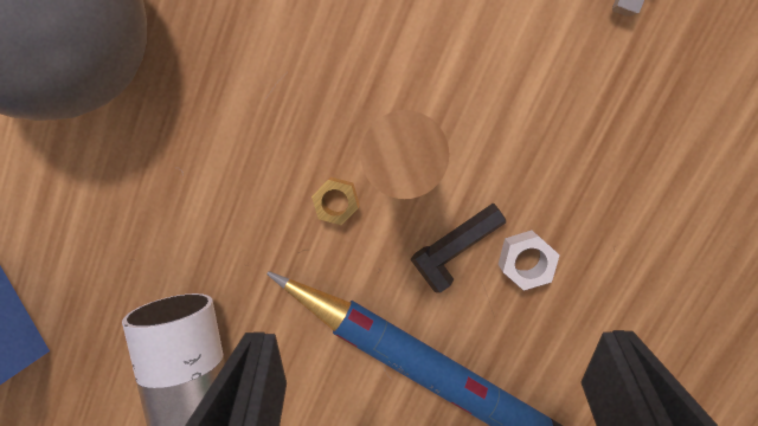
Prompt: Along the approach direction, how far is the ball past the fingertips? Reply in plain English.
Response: The approach depth from the fingertips to the ball is about 7.6 centimeters.

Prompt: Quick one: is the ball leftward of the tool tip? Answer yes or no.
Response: yes

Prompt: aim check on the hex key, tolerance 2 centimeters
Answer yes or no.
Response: no

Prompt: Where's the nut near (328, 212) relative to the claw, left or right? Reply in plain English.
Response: Compared with the jaws, the nut near (328, 212) is off to the left.

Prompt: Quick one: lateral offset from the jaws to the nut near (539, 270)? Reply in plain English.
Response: The lateral offset of the nut near (539, 270) from the gripper fingertips is 5.2 centimeters to the right.

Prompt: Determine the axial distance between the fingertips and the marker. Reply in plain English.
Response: Looking down the gripper's axis, the fingertips are behind the marker by 5.6 centimeters.

